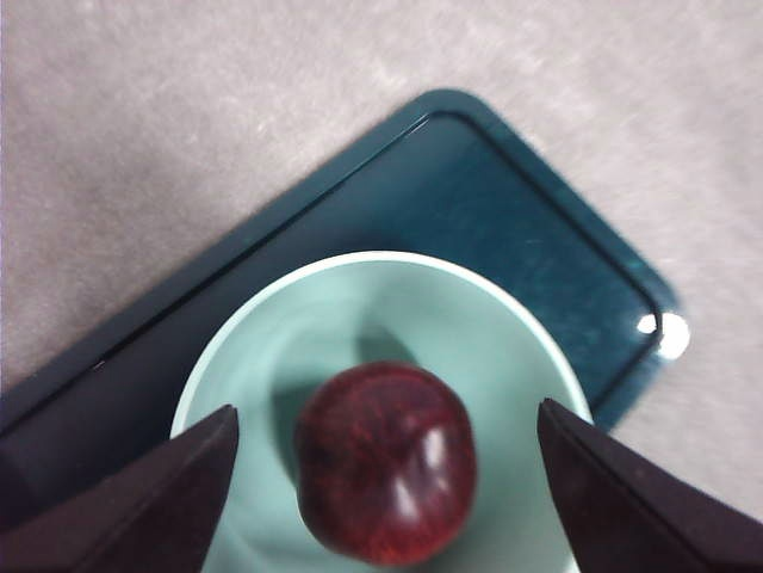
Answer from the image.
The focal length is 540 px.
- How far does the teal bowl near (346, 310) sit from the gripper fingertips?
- 3.5 in.
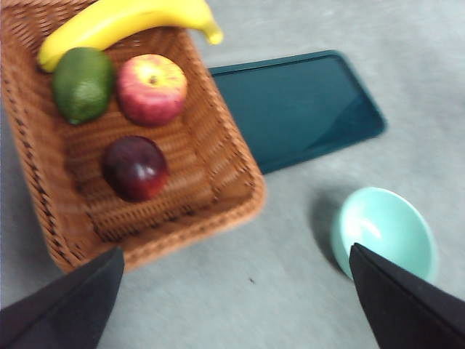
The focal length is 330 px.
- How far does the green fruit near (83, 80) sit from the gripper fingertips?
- 10.7 in.
